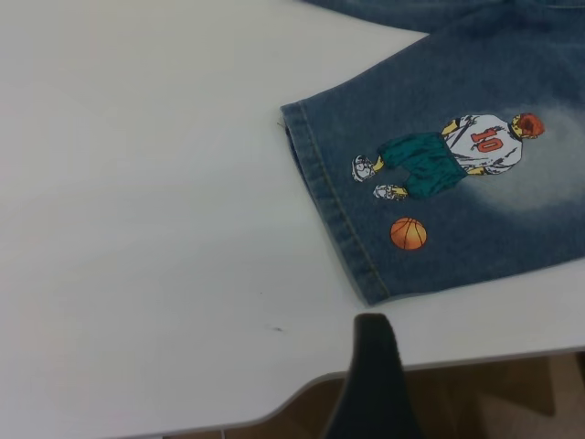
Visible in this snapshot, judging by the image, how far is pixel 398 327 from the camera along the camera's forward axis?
338mm

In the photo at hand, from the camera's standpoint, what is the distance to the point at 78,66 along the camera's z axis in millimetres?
475

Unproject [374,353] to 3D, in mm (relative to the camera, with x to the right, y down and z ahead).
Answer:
(14, 24, 106)

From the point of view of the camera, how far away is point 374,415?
8.7 centimetres

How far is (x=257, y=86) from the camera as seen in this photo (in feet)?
1.472

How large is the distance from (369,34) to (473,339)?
10.53 inches

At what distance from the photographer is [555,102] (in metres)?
0.419

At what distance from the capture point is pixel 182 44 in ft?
1.567

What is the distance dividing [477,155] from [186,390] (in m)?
0.252

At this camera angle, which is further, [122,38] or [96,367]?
[122,38]

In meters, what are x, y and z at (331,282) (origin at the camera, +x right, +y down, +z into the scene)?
(0.021, 0.036, 0.357)

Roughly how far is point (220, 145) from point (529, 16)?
267 mm

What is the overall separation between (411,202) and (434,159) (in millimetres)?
39

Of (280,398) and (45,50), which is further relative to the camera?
(45,50)

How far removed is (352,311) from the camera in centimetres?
34.6

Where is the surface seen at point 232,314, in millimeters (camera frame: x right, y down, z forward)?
(-42, 56, 352)

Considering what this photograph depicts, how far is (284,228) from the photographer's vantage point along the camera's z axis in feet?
1.253

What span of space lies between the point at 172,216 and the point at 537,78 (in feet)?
0.960

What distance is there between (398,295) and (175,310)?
5.54 inches

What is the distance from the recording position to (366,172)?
0.397 meters
